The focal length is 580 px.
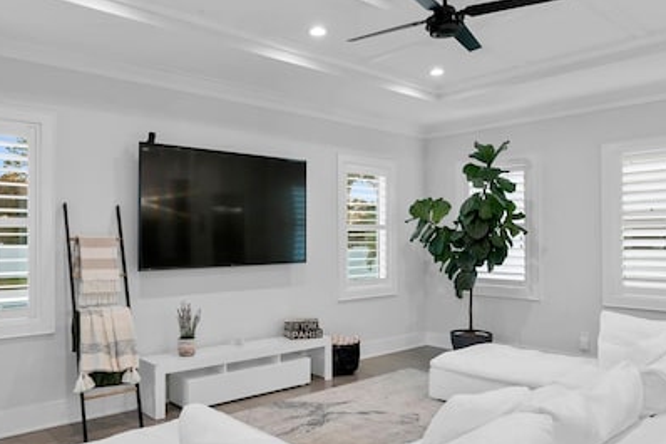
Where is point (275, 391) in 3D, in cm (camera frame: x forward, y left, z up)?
(481, 49, -143)

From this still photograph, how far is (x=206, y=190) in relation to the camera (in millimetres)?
4727

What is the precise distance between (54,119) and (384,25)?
2.38 metres

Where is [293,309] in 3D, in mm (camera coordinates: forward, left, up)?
(5515, 386, -838)

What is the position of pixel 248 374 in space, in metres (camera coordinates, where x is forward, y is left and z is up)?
(4.62, 0.69, -1.24)

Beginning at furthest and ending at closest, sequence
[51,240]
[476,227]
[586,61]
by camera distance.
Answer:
[476,227], [586,61], [51,240]

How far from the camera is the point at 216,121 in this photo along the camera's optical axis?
4941 millimetres

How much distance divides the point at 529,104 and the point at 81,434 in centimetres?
496

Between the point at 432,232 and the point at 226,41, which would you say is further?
the point at 432,232

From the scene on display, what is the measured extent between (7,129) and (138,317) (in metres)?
1.64

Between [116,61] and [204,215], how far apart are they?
1.36 m

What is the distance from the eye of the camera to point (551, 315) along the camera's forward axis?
590 cm

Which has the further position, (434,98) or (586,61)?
(434,98)

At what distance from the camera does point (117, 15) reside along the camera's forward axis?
11.2 feet

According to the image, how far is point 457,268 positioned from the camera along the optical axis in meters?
5.85

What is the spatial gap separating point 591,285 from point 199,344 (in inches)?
145

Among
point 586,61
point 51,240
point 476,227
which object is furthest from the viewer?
point 476,227

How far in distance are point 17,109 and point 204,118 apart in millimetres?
1501

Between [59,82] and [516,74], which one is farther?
[516,74]

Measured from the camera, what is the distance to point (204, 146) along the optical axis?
485cm

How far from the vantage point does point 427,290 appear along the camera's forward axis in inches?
273

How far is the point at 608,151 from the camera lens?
5534mm

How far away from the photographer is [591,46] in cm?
448
